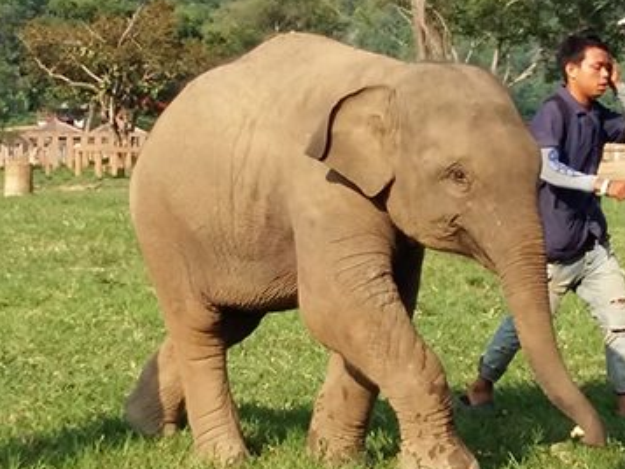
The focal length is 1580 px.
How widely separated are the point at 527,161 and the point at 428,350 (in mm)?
836

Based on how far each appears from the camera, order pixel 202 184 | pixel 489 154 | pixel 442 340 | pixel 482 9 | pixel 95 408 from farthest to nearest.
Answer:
pixel 482 9, pixel 442 340, pixel 95 408, pixel 202 184, pixel 489 154

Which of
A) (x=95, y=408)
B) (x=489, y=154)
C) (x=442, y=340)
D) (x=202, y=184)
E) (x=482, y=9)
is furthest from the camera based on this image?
(x=482, y=9)

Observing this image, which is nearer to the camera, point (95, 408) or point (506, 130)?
point (506, 130)

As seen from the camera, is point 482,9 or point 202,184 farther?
point 482,9

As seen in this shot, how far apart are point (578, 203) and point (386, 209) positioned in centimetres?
234

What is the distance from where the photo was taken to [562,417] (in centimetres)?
799

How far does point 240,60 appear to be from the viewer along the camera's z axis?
23.2 feet

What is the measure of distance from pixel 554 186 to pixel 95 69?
156ft

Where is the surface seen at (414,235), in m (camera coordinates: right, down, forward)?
(0.38, 0.00, 5.92)

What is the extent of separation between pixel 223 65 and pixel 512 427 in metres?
2.25

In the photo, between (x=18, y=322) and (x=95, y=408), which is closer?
(x=95, y=408)

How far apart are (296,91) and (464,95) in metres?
0.95

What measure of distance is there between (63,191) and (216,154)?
26640 mm

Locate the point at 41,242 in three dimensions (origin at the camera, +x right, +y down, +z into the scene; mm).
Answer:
(-3131, 91, 18145)

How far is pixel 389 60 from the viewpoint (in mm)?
6343

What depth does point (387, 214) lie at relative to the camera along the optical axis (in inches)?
237

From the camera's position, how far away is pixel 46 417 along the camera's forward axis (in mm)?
7996

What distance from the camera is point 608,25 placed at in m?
62.3

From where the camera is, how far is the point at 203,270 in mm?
6887

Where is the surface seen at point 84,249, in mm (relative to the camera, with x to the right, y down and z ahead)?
(-2513, 164, 17383)

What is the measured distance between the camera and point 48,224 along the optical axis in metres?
20.5

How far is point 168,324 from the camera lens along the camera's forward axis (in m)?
7.19
